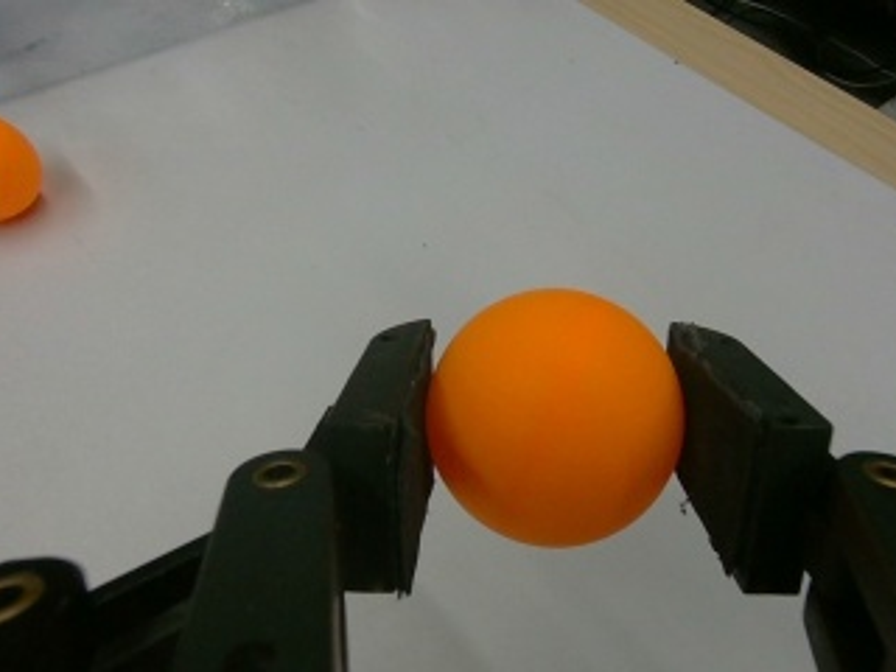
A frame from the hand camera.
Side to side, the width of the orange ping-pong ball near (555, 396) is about 3.7 cm.
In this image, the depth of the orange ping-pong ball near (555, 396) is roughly 8.1 cm.
